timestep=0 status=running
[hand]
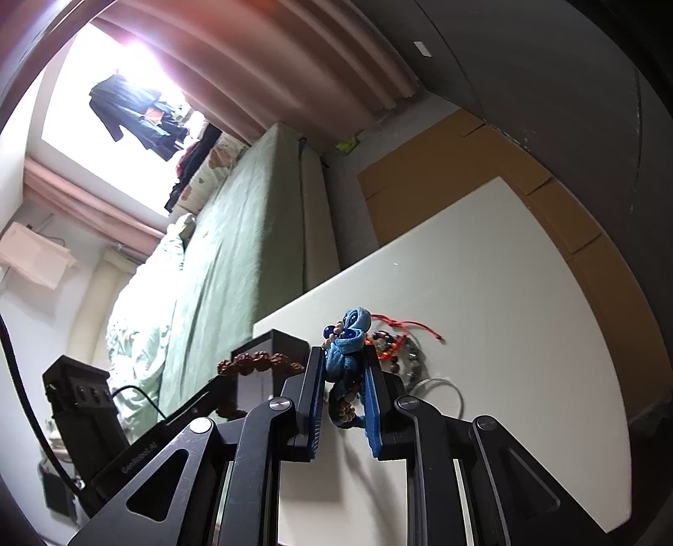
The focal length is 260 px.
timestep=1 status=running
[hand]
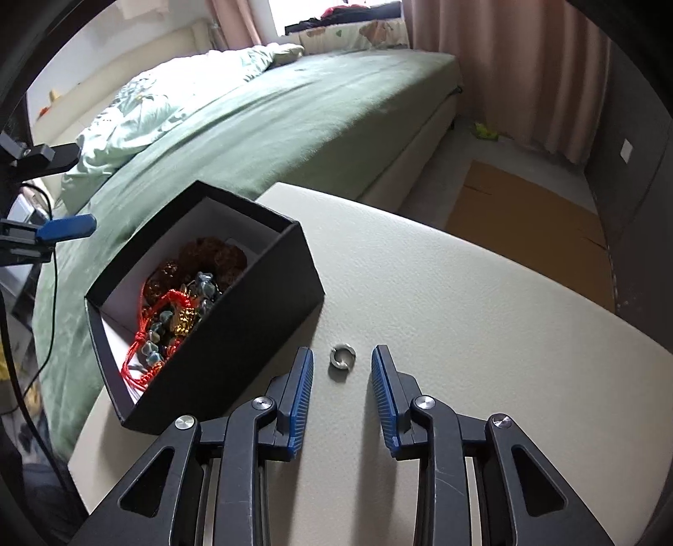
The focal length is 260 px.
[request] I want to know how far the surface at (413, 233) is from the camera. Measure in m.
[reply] 0.168 m from the camera.
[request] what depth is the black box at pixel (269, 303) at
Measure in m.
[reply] About 0.111 m from the camera.
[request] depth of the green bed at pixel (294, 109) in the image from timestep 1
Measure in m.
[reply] 0.376 m.
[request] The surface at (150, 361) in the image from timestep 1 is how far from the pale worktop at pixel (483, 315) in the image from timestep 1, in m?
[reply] Around 0.182 m, point to point.
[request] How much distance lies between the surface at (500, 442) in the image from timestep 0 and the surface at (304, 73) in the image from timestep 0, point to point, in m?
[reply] Somewhere around 1.542 m.
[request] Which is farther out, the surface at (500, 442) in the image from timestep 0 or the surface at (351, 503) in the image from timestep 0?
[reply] The surface at (351, 503) in the image from timestep 0 lies farther out.
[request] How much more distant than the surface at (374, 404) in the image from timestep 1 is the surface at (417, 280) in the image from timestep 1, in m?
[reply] It's 0.033 m deeper.
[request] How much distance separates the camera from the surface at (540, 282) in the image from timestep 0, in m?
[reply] I'd say 0.168 m.
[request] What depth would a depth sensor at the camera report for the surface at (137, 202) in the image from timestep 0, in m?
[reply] Around 1.550 m.
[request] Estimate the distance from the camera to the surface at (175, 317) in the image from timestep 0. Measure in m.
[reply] Approximately 0.971 m.
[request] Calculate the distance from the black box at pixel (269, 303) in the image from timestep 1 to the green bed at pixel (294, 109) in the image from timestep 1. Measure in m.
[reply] My estimate is 0.423 m.
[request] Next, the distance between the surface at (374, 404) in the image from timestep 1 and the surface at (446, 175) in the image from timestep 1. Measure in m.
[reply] ~1.015 m
